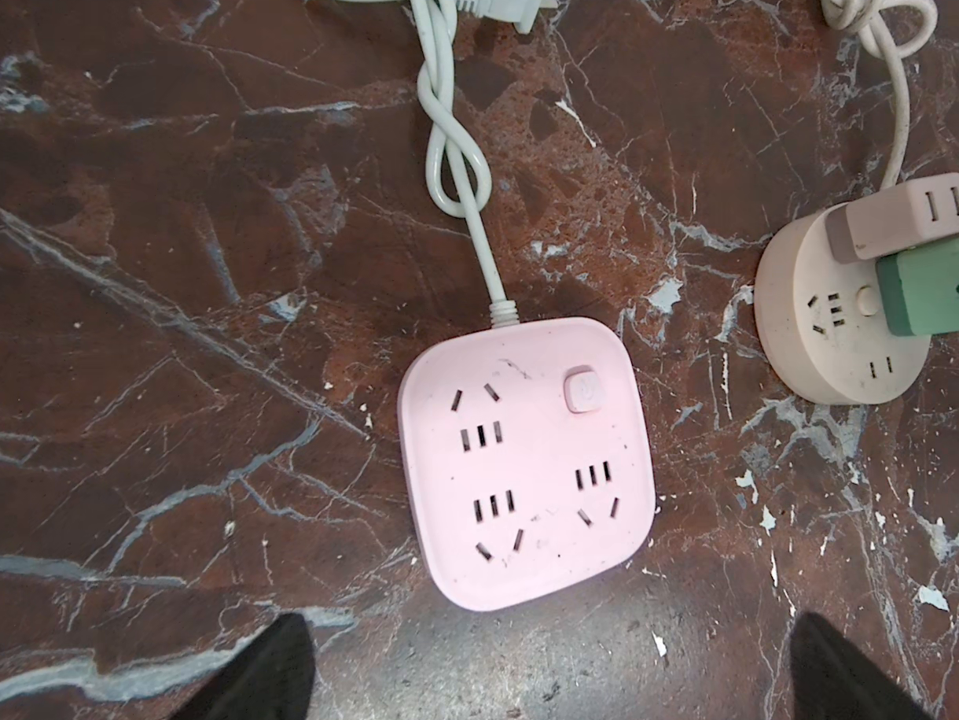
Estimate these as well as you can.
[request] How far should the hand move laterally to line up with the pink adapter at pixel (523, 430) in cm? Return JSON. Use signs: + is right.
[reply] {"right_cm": -1.0}
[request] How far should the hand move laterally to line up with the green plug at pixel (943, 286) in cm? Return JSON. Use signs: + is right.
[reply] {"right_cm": 18.8}
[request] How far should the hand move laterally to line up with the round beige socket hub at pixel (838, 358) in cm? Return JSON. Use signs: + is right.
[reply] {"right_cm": 14.6}
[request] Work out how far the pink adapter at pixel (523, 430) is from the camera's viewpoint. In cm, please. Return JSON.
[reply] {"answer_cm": 20.7}
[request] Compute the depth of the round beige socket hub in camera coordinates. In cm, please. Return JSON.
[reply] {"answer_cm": 26.8}
